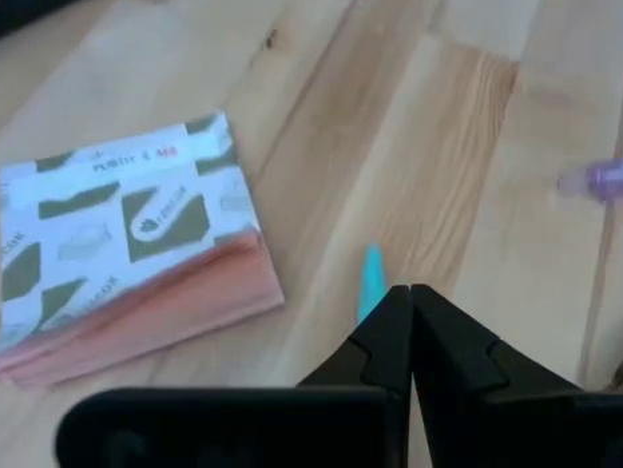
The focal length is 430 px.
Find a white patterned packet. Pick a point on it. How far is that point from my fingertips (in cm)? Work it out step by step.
Where the fingertips would meet: at (413, 307), depth ≈ 11.0 cm
White patterned packet: at (131, 281), depth ≈ 12.6 cm
Ahead = object depth - fingertip depth = 12.6 - 11.0 = 1.6 cm
Right of the fingertips ≈ -8.1 cm
Down from the fingertips ≈ -0.4 cm
Total distance = sqrt(ahead^2 + right^2 + down^2) = sqrt(1.6^2 + (-8.1)^2 + (-0.4)^2) = 8.3 cm
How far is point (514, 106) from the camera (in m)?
0.17
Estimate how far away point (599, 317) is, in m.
0.14
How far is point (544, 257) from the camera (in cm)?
14.6
